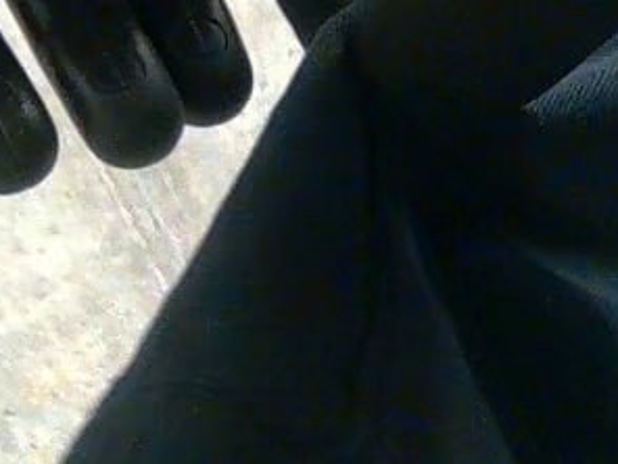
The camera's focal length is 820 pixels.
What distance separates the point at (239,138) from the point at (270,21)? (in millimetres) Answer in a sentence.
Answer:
Going straight from the point at (239,138) to the point at (270,21) covers 107 mm.
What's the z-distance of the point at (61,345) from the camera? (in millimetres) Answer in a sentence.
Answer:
The camera is separated from the point at (61,345) by 594 mm.
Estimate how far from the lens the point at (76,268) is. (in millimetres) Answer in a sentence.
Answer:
Looking through the camera, the point at (76,268) is about 602 mm away.
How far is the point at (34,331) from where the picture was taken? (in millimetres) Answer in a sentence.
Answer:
The depth of the point at (34,331) is 586 mm.
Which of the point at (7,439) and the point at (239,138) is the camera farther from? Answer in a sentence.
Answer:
Comparing the point at (239,138) and the point at (7,439), the more distant object is the point at (239,138).
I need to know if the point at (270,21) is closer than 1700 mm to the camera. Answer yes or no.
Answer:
Yes.
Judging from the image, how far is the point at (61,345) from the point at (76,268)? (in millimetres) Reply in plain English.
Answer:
Straight-line distance, the point at (61,345) to the point at (76,268): 57 mm.
